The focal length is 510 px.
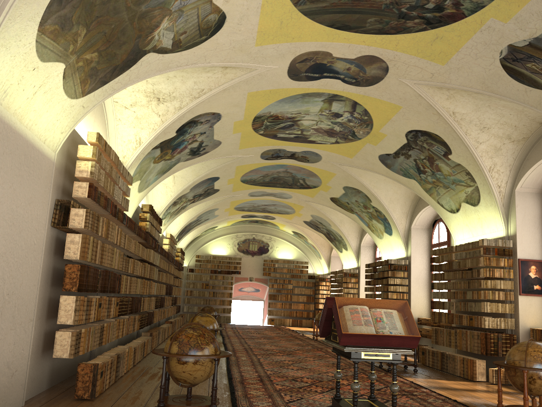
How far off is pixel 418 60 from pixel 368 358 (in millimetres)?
6890

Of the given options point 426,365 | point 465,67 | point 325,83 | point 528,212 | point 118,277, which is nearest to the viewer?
point 465,67

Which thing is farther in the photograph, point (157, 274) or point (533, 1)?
point (157, 274)

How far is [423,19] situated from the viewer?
1006 centimetres

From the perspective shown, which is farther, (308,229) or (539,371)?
(308,229)

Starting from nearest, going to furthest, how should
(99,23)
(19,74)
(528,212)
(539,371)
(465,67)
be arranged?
(19,74)
(99,23)
(539,371)
(465,67)
(528,212)

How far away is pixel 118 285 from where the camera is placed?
12532 mm

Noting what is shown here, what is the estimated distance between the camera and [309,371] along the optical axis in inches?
542

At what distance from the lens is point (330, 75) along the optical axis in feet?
42.4

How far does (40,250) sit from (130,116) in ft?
17.7

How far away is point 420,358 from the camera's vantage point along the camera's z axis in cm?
1695

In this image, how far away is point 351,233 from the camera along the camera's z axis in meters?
29.7

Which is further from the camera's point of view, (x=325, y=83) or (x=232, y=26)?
(x=325, y=83)

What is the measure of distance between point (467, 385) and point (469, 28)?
855 cm

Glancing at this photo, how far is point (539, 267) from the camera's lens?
556 inches

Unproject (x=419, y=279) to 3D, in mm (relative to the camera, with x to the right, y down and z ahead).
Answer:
(6341, 3257, 21785)

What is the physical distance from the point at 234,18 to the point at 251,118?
606 cm

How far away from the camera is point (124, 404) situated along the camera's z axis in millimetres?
8643

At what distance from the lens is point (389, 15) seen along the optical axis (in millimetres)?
10122

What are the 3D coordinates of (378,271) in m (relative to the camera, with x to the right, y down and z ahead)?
(4.91, 3.11, 23.46)

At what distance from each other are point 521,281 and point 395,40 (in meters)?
7.62

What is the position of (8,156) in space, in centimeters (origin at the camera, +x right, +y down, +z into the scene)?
(-358, -64, 705)

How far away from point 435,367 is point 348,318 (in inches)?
361
